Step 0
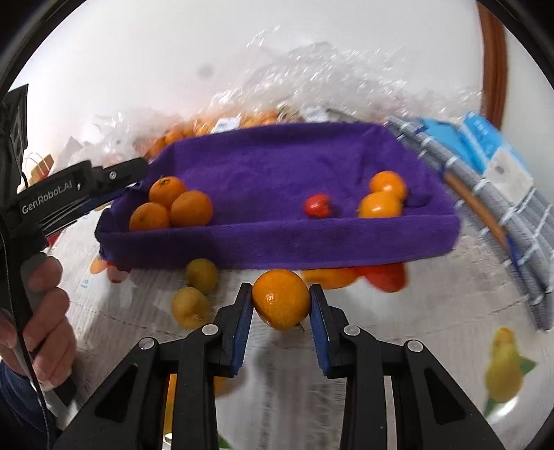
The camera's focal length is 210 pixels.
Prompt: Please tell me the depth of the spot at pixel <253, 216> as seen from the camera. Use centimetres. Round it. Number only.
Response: 19

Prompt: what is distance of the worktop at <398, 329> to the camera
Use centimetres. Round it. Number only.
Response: 11

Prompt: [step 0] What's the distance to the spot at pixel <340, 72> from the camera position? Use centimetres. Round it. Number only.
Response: 31

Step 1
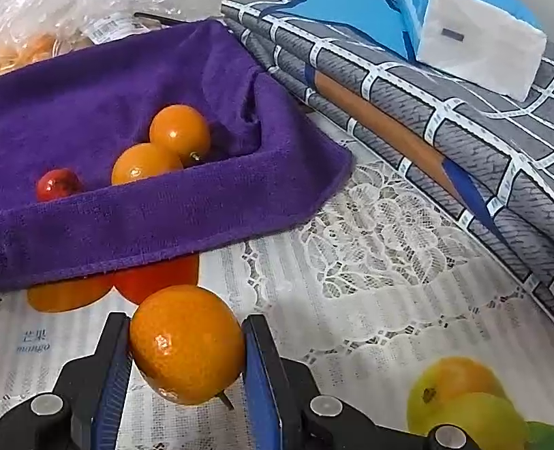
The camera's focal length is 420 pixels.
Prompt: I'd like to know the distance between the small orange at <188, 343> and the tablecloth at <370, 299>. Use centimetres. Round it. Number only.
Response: 9

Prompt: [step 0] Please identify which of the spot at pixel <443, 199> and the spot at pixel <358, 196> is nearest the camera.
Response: spot at pixel <443, 199>

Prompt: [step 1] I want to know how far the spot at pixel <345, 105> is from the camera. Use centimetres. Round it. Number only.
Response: 22

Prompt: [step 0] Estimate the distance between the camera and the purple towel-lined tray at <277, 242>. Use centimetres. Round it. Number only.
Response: 14

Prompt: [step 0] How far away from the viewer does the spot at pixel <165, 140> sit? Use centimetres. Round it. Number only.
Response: 35

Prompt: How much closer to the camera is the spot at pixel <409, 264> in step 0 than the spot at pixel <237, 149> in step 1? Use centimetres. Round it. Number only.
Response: 7

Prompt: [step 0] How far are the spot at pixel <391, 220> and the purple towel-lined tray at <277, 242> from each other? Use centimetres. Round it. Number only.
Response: 8

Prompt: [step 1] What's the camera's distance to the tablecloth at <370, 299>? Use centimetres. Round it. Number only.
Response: 16

